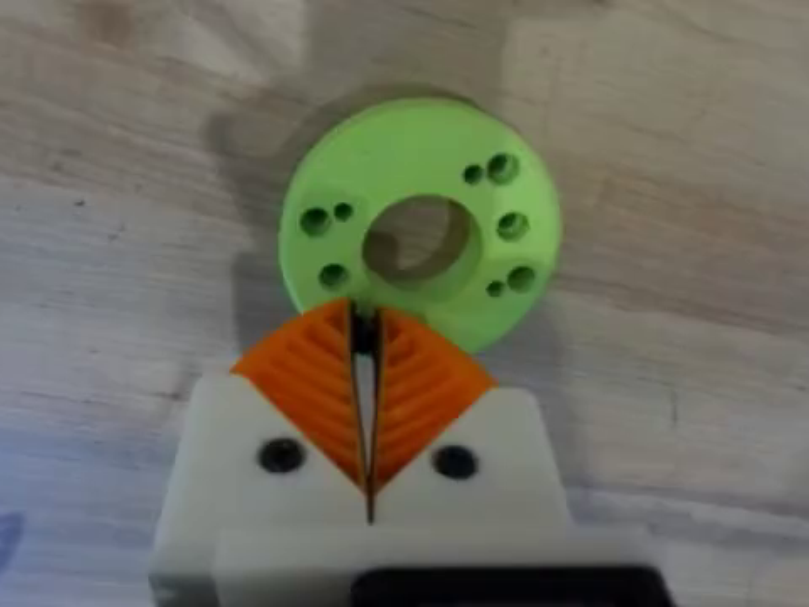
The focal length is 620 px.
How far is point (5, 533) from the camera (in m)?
0.254
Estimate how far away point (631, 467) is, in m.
0.270
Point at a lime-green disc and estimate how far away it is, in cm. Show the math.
Location: (401, 149)
Edge pixels: (291, 184), (558, 248)
Span in pixels = sqrt((558 - 291)**2 + (248 - 184)**2) = 275 px
Physical span ~ 9.0 cm
Distance = focal length * physical span / span in pixels = 620 * 9.0 / 275 = 20.3 cm
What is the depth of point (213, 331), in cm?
22.3
